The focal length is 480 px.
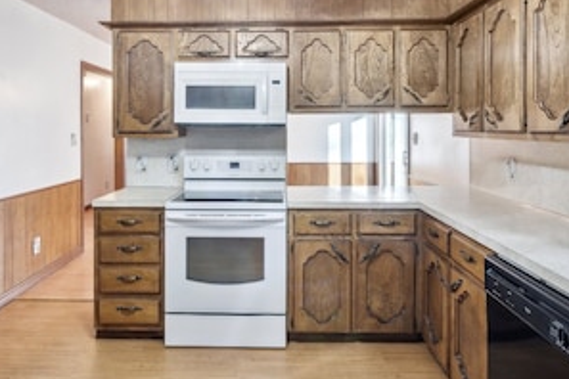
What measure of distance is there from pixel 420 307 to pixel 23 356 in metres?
2.31

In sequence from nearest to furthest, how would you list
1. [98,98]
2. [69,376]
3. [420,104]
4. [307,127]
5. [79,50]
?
[69,376]
[420,104]
[307,127]
[79,50]
[98,98]

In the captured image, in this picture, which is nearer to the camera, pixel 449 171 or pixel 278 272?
pixel 278 272

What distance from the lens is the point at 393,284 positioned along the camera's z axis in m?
3.02

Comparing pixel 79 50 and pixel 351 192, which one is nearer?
pixel 351 192

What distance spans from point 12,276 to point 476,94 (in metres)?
3.44

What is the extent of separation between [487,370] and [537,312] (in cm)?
59

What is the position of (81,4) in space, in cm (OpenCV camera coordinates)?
(-166, -152, 374)

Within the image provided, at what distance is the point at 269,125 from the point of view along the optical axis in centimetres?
318

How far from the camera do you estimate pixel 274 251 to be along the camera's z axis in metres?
2.94

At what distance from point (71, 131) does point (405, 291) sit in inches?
133

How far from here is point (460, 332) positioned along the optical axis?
7.89 feet

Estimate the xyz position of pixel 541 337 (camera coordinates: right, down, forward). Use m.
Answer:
(0.80, 0.45, 1.62)

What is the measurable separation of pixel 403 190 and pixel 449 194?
13.6 inches

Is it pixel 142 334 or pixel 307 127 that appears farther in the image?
pixel 307 127

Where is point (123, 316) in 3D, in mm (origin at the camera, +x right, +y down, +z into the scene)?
(-988, 754, 3045)

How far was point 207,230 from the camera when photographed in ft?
9.52

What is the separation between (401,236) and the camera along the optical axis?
9.77 feet

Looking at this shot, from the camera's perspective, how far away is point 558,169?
246 centimetres

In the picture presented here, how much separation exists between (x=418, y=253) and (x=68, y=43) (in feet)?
12.2

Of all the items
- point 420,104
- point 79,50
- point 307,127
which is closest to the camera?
point 420,104

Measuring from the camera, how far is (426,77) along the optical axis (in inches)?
125

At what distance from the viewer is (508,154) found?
9.80ft
